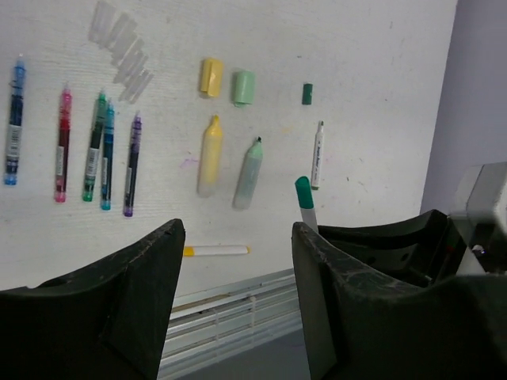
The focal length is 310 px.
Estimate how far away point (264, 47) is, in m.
0.417
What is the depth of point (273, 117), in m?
0.451
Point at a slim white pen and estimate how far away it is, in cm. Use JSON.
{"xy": [319, 136], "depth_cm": 50.2}
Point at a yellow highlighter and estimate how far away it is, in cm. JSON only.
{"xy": [211, 144], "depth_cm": 39.4}
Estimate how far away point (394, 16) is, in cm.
54.1
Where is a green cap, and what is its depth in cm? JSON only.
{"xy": [245, 78], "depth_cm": 39.4}
